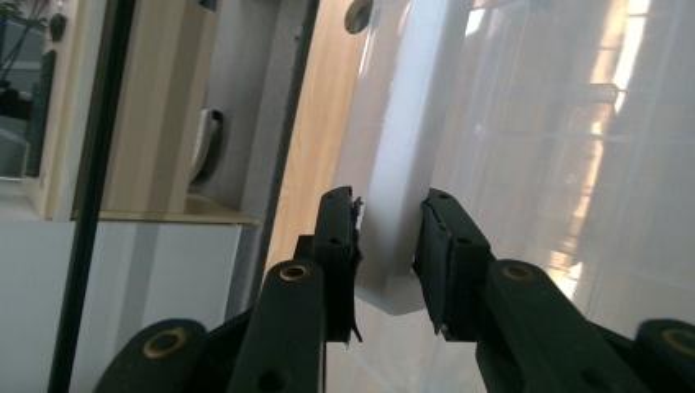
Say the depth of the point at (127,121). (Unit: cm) 117.5
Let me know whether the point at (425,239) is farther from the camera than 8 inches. no
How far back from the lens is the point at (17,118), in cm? 163.0
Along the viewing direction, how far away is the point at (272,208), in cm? 149.2
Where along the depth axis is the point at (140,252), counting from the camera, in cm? 125.8
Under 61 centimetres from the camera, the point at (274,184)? no
